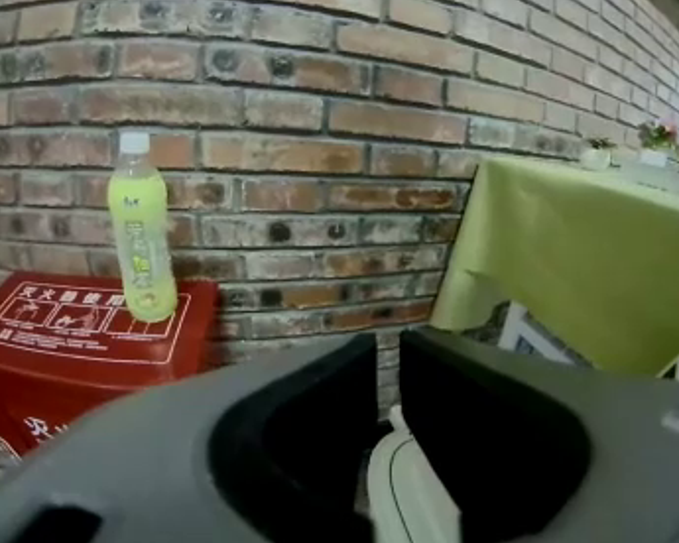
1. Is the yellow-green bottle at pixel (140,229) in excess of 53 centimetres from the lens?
no
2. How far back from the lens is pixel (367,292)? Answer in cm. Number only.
53.3
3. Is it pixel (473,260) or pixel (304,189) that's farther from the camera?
pixel (473,260)
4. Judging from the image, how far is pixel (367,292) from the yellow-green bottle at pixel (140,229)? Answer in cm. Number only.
36.2
